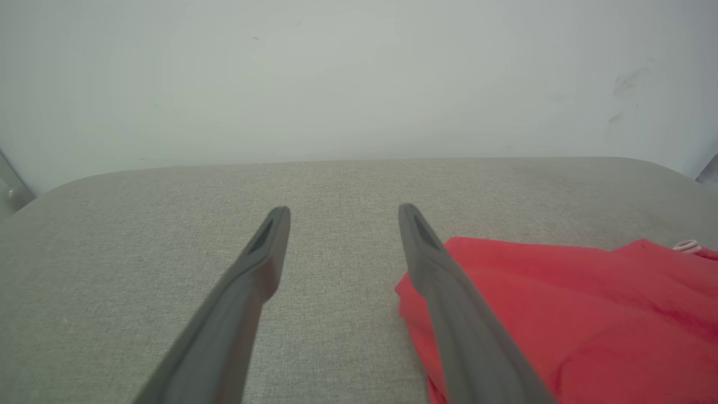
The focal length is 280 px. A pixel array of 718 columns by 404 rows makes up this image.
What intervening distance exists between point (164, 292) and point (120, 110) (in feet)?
1.526

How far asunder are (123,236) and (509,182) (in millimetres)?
482

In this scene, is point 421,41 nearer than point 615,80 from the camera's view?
Yes

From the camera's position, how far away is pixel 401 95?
1.850 feet

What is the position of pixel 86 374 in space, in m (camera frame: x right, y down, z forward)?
(-0.184, 0.123, 0.175)

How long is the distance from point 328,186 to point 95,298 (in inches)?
9.99

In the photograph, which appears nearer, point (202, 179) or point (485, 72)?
point (202, 179)

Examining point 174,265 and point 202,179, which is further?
point 202,179

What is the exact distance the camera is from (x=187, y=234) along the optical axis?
11.27 inches

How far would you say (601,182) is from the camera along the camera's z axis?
1.354 feet

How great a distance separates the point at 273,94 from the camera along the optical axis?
0.528 metres

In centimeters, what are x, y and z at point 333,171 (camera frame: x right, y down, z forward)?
(-3.5, -3.2, 40.9)

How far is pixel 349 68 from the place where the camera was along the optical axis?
20.49 inches

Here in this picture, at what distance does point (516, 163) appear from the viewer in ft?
1.534

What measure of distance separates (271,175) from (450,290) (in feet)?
1.191

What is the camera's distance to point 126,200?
0.342m

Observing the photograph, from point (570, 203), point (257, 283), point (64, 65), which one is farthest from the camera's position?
point (64, 65)

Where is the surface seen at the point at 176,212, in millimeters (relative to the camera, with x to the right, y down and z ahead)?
(-209, 22, 316)

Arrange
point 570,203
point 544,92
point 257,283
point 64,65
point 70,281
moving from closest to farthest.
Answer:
point 257,283 → point 70,281 → point 570,203 → point 64,65 → point 544,92

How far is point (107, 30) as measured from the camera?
43.3 cm

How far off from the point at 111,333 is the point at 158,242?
0.314ft

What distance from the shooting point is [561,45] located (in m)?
0.552

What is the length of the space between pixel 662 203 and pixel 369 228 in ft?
1.415
